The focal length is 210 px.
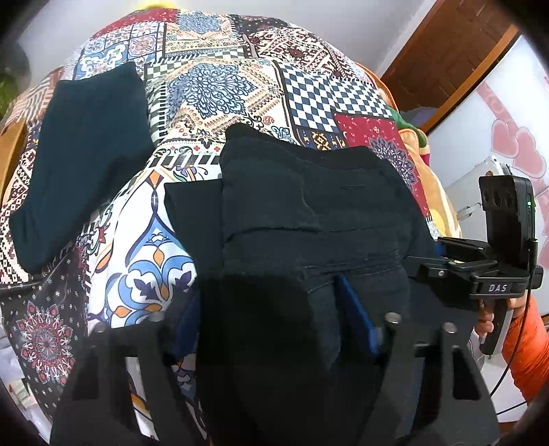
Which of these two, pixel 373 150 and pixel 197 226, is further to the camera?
pixel 373 150

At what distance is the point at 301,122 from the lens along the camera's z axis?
263 millimetres

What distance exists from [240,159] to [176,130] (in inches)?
3.03

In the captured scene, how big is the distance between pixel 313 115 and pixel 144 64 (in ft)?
1.177

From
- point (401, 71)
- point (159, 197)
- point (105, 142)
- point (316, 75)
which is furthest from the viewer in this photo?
point (401, 71)

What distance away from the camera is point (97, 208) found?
0.156 m

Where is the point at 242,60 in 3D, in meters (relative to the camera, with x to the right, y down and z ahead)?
(-0.050, -0.243, 0.249)

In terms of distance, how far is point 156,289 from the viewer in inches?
4.14

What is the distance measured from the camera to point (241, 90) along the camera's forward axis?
223 mm

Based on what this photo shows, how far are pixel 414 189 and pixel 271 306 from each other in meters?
0.349

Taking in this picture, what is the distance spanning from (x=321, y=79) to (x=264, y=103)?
15.2cm

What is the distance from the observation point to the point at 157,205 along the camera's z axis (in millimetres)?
131

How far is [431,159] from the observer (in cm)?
102.5

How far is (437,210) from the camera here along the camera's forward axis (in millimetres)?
323

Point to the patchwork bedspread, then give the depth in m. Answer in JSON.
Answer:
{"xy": [220, 86], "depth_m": 0.212}

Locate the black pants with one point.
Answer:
[309, 220]

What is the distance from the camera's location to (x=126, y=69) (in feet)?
0.754

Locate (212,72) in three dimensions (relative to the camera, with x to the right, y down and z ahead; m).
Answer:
(-0.081, -0.191, 0.214)

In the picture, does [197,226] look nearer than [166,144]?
Yes
